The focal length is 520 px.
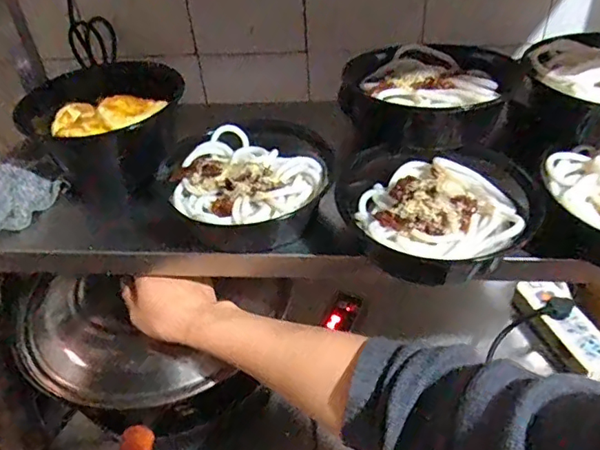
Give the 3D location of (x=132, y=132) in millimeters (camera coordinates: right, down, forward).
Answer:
(-168, -92, 520)

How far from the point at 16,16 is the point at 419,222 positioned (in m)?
0.594

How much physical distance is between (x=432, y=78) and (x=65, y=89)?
0.390 m

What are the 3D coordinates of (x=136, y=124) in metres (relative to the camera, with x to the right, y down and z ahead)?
(-0.164, -0.101, 0.520)

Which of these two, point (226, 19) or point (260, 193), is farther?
point (226, 19)

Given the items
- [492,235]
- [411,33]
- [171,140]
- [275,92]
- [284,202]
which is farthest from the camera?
[275,92]

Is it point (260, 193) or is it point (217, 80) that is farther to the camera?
point (217, 80)

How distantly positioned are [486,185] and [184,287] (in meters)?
0.305

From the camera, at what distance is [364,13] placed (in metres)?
0.647

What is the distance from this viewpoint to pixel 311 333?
1.431ft

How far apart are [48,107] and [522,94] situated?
0.494 metres

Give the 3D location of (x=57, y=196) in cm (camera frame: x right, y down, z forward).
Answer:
(-26.4, -3.1, 56.4)

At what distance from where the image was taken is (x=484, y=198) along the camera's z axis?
0.462 meters

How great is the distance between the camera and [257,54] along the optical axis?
0.726 meters

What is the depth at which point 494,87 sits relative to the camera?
0.510 meters

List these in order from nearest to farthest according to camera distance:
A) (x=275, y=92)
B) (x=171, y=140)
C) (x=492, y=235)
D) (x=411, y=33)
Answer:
(x=492, y=235)
(x=171, y=140)
(x=411, y=33)
(x=275, y=92)

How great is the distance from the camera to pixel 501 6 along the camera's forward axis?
73.6 cm

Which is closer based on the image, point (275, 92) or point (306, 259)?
point (306, 259)

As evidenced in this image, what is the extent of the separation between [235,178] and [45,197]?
22.9 centimetres

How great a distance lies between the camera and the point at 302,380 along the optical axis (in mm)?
412

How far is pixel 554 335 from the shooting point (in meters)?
0.735

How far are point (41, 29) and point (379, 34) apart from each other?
0.448 m

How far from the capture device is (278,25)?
2.268 feet
